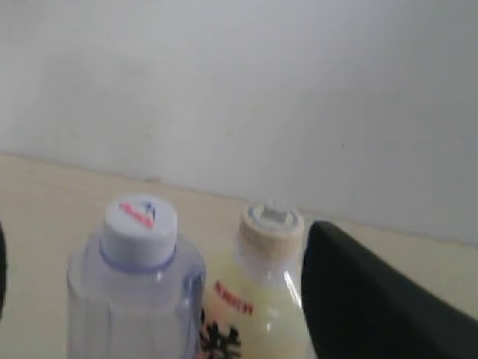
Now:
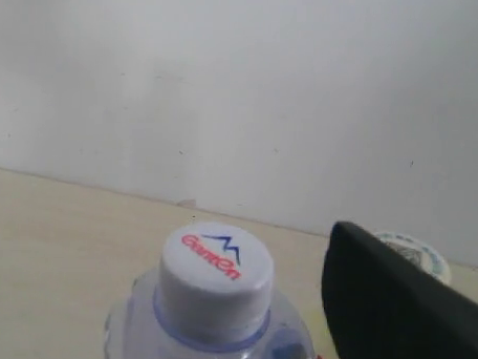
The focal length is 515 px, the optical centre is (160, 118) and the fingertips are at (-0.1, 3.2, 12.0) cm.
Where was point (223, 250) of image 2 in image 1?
[145, 212]
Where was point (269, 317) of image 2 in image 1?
[175, 252]
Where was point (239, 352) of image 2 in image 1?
[154, 273]
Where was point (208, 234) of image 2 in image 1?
[136, 202]
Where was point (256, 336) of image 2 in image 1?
[166, 263]
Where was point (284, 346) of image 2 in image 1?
[184, 269]
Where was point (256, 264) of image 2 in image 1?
[165, 220]
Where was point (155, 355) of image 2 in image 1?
[100, 277]
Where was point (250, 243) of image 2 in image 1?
[163, 207]
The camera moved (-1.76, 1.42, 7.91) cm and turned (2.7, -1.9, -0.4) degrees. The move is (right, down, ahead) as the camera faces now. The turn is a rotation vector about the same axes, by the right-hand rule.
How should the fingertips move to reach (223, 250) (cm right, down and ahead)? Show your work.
In image 1: (145, 212)
Lens distortion: small
Without the rotation = (145, 212) rotated by (-2.7, 1.9, 0.4) degrees = (161, 237)
Parallax in x = 161 − 223 = -62 px
Pixels from centre = 161 − 160 = 1 px
Depth = (focal length × move right − pixels from centre × move ahead) / parallax = (515 × (-1.76) − 1 × 7.91) / (-62) = (-906.4 − 7.91) / (-62) = -914.31 / (-62) = 14.7 cm
Right of the camera = (x − centre x) × depth / focal length = (223 − 160) × 14.7 / 515 = 1.8 cm
Down from the camera = (y − centre y) × depth / focal length = (250 − 118) × 14.7 / 515 = 3.8 cm
Offset = (right, down, depth) − fingertips = (1.8, 3.8, 14.7) − (-0.1, 3.2, 12.0) = (1.9, 0.6, 2.7) cm
Would closing now pinch that exact spot? no
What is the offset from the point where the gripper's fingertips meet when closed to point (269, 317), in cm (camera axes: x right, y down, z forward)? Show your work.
In image 1: (175, 252)
Lens distortion: small
Without the rotation = (175, 252) rotated by (-2.7, 1.9, 0.4) degrees = (191, 279)
Parallax in x = 191 − 269 = -78 px
Pixels from centre = 191 − 160 = 31 px
Depth = (focal length × move right − pixels from centre × move ahead) / parallax = (515 × (-1.76) − 31 × 7.91) / (-78) = (-906.4 − 245.21) / (-78) = -1151.61 / (-78) = 14.8 cm
Right of the camera = (x − centre x) × depth / focal length = (269 − 160) × 14.8 / 515 = 3.1 cm
Down from the camera = (y − centre y) × depth / focal length = (317 − 118) × 14.8 / 515 = 5.7 cm
Offset = (right, down, depth) − fingertips = (3.1, 5.7, 14.8) − (-0.1, 3.2, 12.0) = (3.2, 2.5, 2.8) cm
Would closing now pinch that exact spot? no
